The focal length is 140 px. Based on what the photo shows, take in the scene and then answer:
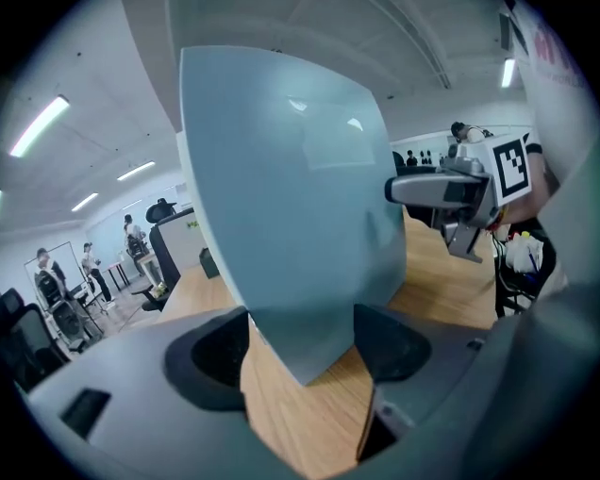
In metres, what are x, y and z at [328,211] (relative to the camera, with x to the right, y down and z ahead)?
(0.019, -0.019, 0.092)

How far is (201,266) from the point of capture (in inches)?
21.63

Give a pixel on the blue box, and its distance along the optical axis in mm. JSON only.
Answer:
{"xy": [291, 187], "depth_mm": 76}

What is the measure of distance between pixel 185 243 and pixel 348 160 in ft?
2.372

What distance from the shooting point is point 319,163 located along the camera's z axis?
0.085 meters

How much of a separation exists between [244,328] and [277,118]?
12.3 centimetres

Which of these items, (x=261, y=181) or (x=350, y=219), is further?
(x=350, y=219)

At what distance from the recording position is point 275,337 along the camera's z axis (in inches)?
3.24

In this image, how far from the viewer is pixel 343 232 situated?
0.322ft

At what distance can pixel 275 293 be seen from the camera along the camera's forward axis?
0.080 m

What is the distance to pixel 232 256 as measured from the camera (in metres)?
0.067

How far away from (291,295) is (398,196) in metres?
0.120

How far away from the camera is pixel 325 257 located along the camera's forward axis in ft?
0.310

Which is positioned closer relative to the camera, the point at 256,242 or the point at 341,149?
the point at 256,242

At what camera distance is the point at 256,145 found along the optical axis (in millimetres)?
64

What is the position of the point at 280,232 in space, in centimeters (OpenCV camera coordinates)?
(-1.1, -0.4, 7.7)

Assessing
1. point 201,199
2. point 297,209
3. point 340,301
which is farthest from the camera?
point 340,301

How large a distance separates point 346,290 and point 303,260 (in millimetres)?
47
